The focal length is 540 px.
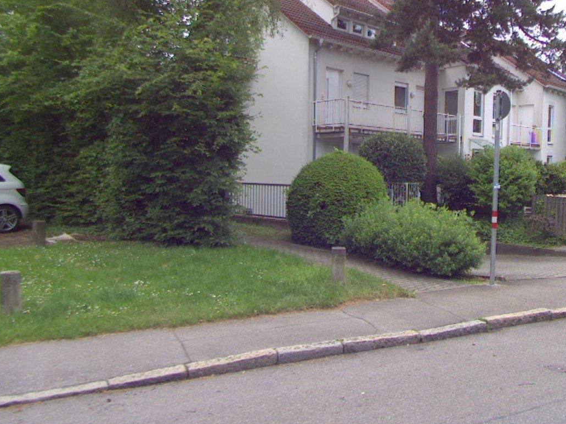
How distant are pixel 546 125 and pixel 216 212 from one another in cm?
2610

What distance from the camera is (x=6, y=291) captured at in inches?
248

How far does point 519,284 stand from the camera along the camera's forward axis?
27.0 feet

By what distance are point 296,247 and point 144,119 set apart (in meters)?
3.61

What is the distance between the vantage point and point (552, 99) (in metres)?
29.8

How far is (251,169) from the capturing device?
22949mm

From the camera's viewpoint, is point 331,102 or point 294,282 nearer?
point 294,282

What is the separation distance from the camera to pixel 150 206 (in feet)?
33.9

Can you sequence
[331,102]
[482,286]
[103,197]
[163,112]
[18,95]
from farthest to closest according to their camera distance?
[331,102], [18,95], [103,197], [163,112], [482,286]

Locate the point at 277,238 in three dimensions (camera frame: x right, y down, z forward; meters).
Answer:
(-0.10, 0.53, 11.31)

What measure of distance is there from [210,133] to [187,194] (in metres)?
1.13

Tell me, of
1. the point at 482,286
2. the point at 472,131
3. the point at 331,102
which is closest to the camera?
the point at 482,286

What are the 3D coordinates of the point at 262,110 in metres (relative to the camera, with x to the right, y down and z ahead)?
(-0.77, -3.99, 22.16)

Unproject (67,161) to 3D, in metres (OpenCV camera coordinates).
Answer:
(-4.86, -1.12, 12.88)

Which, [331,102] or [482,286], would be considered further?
[331,102]

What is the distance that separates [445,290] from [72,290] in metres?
5.04

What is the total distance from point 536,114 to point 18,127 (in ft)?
83.9

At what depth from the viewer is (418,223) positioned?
909cm

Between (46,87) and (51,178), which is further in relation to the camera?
(51,178)

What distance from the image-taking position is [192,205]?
1052 centimetres

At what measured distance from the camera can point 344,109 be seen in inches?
753

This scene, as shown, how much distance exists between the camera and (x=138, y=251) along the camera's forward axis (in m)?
9.06

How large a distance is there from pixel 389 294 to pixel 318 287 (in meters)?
1.00
